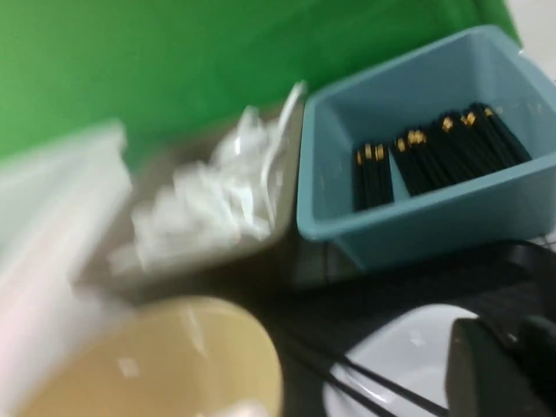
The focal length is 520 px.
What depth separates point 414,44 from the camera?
2.000 ft

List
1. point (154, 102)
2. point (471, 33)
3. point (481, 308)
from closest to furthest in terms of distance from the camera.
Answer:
1. point (481, 308)
2. point (471, 33)
3. point (154, 102)

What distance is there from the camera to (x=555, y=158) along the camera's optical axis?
361 millimetres

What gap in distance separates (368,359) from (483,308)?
0.102m

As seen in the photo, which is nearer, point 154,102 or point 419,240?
point 419,240

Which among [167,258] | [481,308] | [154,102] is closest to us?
[481,308]

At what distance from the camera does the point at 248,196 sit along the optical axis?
21.58 inches

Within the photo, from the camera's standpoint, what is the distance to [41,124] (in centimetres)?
75.1

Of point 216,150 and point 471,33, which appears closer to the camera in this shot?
point 471,33

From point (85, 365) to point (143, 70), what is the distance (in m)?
0.398

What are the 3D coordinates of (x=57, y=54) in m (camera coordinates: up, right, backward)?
(0.193, -0.276, -0.681)

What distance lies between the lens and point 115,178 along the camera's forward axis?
2.204ft

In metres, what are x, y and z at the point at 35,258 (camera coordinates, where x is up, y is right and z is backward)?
(-0.048, -0.232, -0.517)

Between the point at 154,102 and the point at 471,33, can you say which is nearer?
the point at 471,33

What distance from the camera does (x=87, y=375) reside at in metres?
0.411

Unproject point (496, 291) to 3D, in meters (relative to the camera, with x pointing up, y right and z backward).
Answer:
(-0.066, 0.174, -0.410)

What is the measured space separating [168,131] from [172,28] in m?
0.145

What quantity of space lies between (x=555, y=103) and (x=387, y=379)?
0.252 metres

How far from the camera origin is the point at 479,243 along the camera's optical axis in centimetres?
43.8

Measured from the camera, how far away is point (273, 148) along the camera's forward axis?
57.3cm

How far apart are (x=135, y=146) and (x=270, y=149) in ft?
0.853

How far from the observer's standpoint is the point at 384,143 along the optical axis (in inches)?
25.27

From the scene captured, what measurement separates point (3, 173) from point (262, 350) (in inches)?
23.53
